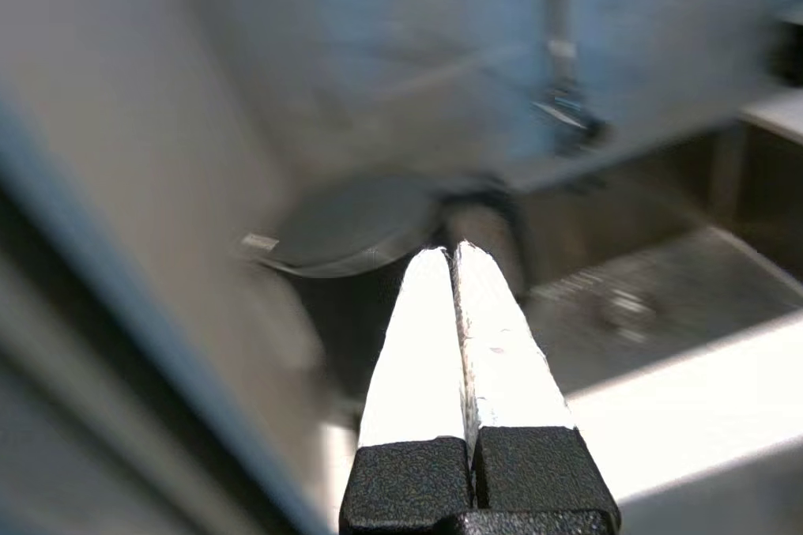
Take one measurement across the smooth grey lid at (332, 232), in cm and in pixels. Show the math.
Actual size ≈ 12.1 cm
Edges: (271, 249), (437, 204)
Apparent size = √((437 − 271)² + (249 − 204)²) = 172 px
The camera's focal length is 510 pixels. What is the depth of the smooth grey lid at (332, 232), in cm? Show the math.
Depth = focal length × actual size / apparent size = 510 × 12.1 / 172 = 35.9 cm
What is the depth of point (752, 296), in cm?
77.1
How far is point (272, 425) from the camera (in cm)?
35.5
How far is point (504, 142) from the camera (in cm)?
80.7
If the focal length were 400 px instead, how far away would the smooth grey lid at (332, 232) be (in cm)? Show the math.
Depth = focal length × actual size / apparent size = 400 × 12.1 / 172 = 28.1 cm
